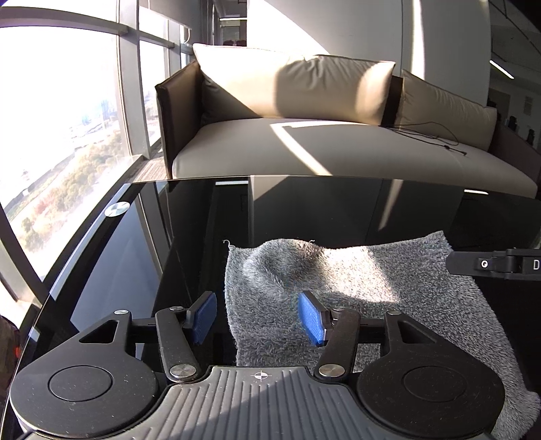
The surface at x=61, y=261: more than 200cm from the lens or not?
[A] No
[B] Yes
A
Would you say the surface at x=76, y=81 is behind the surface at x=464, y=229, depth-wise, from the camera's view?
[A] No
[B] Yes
B
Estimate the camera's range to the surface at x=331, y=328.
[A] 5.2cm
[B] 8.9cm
B
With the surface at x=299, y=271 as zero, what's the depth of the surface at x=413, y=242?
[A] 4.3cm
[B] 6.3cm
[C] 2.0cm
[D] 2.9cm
A
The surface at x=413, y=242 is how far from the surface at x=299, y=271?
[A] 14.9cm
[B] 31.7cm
A
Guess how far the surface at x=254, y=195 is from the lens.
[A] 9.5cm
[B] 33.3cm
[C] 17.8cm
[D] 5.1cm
B
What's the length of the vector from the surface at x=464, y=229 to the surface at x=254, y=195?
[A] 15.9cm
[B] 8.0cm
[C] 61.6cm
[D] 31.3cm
D
